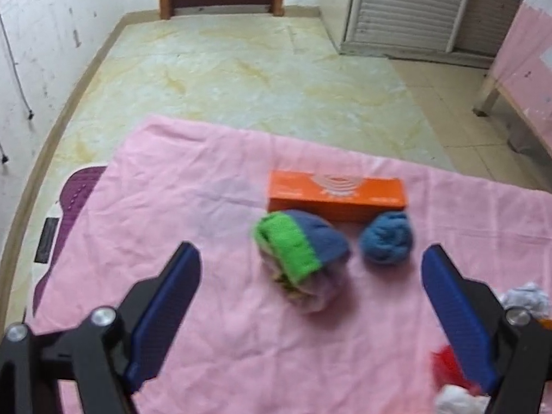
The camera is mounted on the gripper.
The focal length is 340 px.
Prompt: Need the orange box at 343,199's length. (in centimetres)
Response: Roughly 9.2 cm

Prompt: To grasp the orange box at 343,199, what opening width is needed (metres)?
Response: Roughly 0.030 m

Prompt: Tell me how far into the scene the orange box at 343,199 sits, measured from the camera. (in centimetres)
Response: Roughly 21.5 cm

